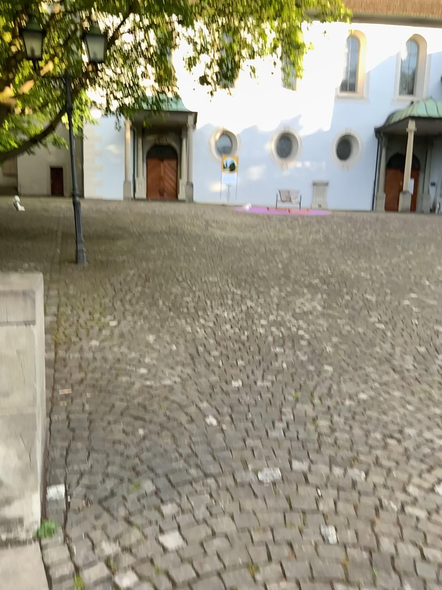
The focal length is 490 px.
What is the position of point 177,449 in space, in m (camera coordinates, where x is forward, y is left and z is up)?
(2.44, 0.21, -0.80)

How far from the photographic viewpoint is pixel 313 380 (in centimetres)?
340

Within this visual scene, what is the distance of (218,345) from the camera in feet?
13.5

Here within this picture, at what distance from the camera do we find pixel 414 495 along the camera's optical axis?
6.93 ft

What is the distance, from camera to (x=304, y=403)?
3.03 meters

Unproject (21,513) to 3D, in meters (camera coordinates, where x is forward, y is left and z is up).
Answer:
(1.75, 0.71, -0.80)

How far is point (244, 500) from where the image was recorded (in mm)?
2041

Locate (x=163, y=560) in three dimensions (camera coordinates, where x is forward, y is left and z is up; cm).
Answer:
(170, 20, -94)

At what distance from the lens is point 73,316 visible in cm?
475

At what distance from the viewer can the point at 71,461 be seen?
2.29 metres

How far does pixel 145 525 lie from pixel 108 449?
0.62 m

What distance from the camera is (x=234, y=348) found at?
405 cm

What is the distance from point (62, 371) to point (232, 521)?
1.93 metres

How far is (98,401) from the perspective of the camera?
117 inches

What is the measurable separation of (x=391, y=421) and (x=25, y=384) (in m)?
2.01

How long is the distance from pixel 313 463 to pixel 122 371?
1.63 metres

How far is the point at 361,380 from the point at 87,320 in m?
2.59

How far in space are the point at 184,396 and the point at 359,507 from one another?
1.35 metres

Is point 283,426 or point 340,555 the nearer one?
point 340,555
